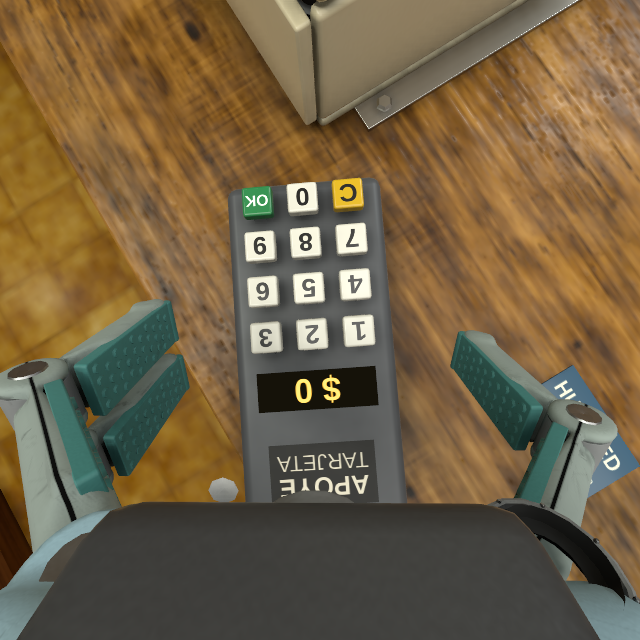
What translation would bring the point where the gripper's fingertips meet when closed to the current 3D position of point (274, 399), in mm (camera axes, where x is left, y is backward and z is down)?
(29, -67, 41)

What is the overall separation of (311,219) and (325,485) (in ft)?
0.585

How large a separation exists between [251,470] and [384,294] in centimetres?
14.7

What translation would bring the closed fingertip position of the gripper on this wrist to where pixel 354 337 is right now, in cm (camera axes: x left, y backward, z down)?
(-2.3, -5.6, -0.1)

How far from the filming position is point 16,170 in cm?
120.5

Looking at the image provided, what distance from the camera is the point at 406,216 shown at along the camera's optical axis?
9.17 inches

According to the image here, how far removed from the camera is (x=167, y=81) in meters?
0.245

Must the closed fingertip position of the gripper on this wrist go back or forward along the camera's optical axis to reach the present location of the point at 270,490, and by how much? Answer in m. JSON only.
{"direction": "forward", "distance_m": 0.064}

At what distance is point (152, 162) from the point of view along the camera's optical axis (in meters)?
0.242

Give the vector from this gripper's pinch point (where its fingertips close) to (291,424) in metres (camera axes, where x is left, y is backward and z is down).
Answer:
(0.018, -0.066, 0.058)

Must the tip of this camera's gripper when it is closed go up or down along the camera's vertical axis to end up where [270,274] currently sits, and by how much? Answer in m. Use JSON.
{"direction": "up", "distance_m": 0.043}

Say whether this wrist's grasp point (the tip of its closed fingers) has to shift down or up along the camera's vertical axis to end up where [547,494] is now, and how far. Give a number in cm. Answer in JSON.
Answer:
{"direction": "down", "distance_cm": 2.4}

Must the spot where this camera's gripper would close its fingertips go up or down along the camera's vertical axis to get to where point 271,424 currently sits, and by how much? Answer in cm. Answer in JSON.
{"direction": "down", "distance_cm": 5.8}

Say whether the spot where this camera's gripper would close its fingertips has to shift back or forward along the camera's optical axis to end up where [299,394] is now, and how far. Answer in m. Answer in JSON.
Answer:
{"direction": "forward", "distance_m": 0.066}

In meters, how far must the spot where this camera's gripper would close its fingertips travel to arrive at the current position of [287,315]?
0.074

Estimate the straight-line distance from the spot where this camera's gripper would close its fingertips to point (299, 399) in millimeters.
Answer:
79

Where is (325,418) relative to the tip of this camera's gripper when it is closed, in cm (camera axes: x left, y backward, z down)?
(-0.5, -6.5, 5.3)

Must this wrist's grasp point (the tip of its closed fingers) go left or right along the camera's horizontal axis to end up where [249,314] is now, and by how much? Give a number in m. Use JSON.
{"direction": "left", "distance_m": 0.047}

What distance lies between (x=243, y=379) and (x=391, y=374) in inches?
3.92

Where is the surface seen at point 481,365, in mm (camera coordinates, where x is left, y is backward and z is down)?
(-60, -111, 17)
